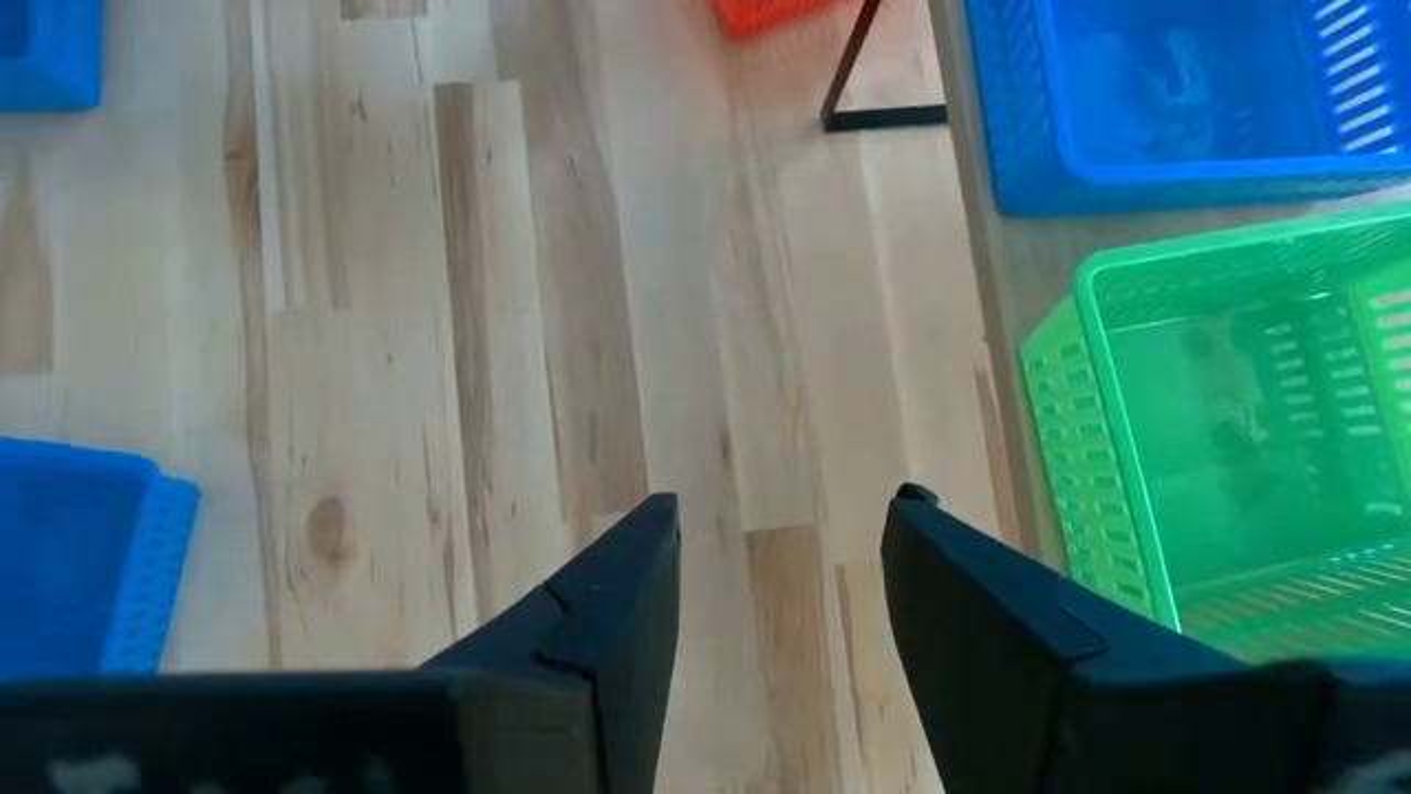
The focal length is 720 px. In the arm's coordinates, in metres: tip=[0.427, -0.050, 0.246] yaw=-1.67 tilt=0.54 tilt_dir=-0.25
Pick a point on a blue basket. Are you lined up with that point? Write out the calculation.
Blue basket: at (95, 514)
Where the gripper would land: (690, 527)
Offset right in the picture ≈ -0.275 m
Offset up in the picture ≈ 0.005 m
Picture right, in the arm's axes = (cos(yaw), sin(yaw)) = (cos(-1.67), sin(-1.67)) = (-0.099, -0.995)
Picture up, in the arm's axes = (-sin(yaw), cos(yaw)) = (0.995, -0.099)
Move = offset right * picture right + offset up * picture up = -0.275 * (-0.099, -0.995) + 0.005 * (0.995, -0.099) = (0.032, 0.273) m
Target = tip + move = (0.427, -0.050) + (0.032, 0.273) = (0.459, 0.223) m
Distance to move = sqrt(0.032^2 + 0.273^2) = 0.275 m
Lined up (within 0.02 m)? 0.275 >= 0.02, so no
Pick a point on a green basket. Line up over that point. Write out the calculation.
Green basket: at (1218, 371)
Where the gripper would land: (690, 527)
Offset right in the picture ≈ 0.170 m
Offset up in the picture ≈ 0.051 m
Picture right, in the arm's axes = (cos(yaw), sin(yaw)) = (cos(-1.67), sin(-1.67)) = (-0.099, -0.995)
Picture up, in the arm's axes = (-sin(yaw), cos(yaw)) = (0.995, -0.099)
Move = offset right * picture right + offset up * picture up = 0.170 * (-0.099, -0.995) + 0.051 * (0.995, -0.099) = (0.034, -0.174) m
Target = tip + move = (0.427, -0.050) + (0.034, -0.174) = (0.461, -0.224) m
Distance to move = sqrt(0.034^2 + (-0.174)^2) = 0.177 m
Lined up to begin with (within 0.02 m)? 0.177 >= 0.02, so no
